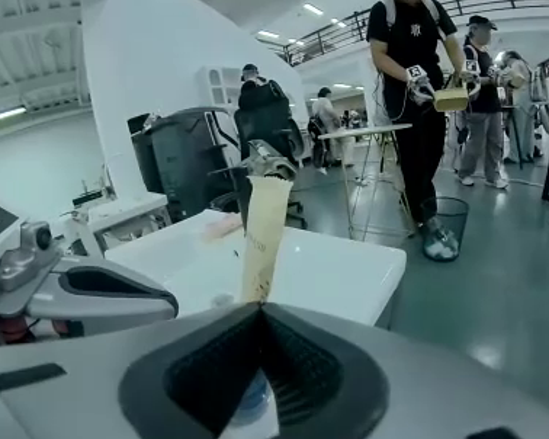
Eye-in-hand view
Range to the surface at (211, 195)? No need to be exact. Answer in a sentence. The camera sees the surface at (211, 195) at a depth of 1.7 metres.
Tell me the distance between the camera and the surface at (368, 69). No need to be exact. Tell me briefly. The surface at (368, 69) is at a depth of 4.3 metres.
How far is the surface at (77, 130) from where the picture was taken? No need to be exact. Answer in a sentence. The surface at (77, 130) appears at a camera distance of 3.5 metres.
